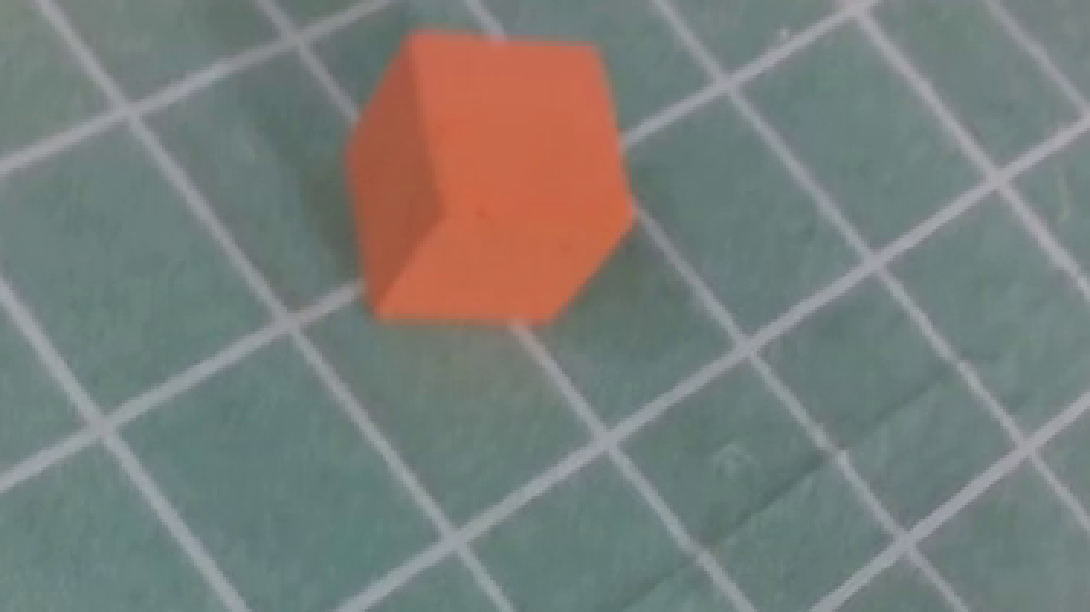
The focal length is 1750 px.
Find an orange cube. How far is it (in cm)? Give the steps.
Position in the image: (485, 175)
Edge pixels: (489, 36), (489, 323)
Span in pixels = 323 - 36 = 287 px
Actual span: about 5.1 cm
Depth = focal length * actual span / span in pixels = 1750 * 5.1 / 287 = 31.1 cm
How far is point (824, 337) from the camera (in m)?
0.35
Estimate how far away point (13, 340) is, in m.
0.29
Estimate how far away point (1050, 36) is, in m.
0.41
